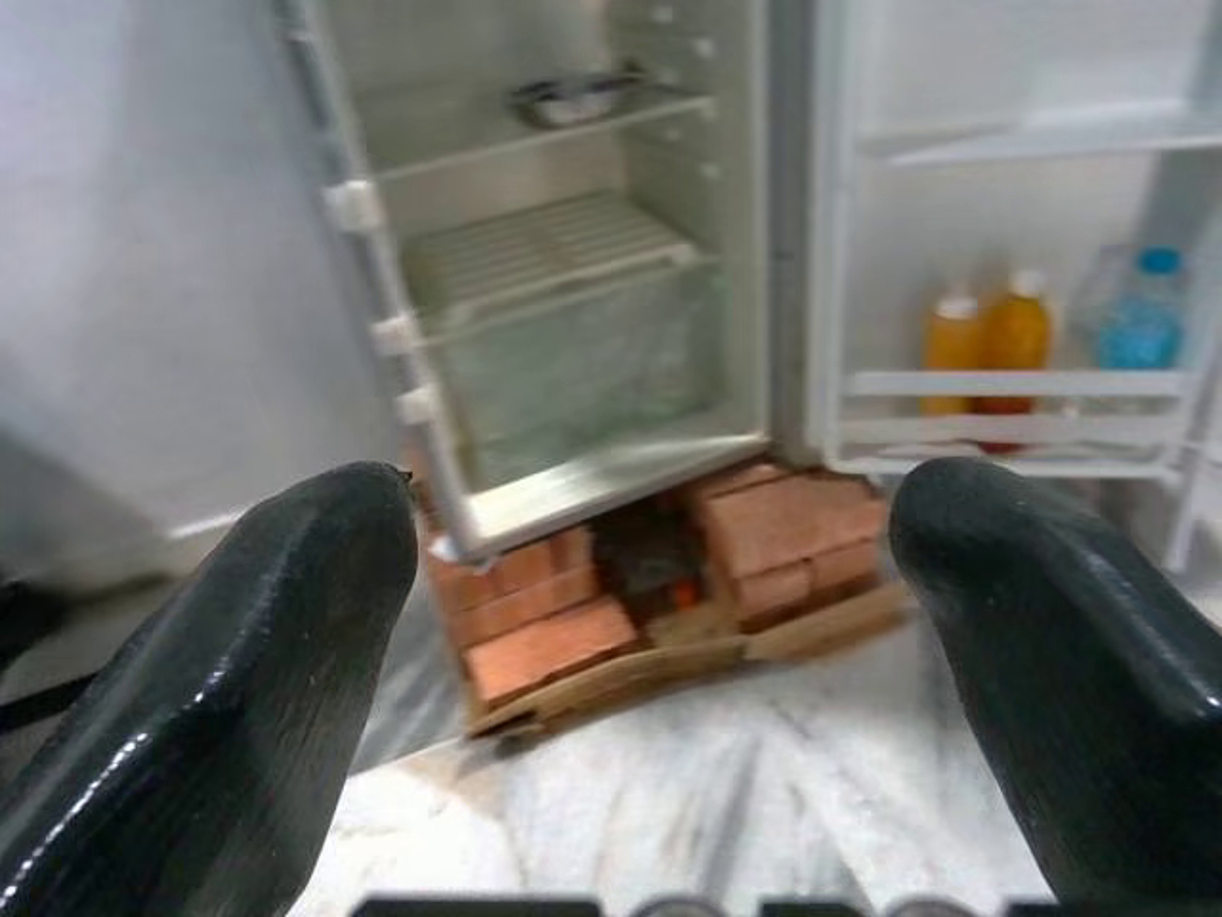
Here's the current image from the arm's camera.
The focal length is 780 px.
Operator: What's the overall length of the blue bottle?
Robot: 11.0 centimetres.
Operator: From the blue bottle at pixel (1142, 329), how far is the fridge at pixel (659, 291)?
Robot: 50.4 centimetres.
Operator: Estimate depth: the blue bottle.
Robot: 78.0 centimetres.
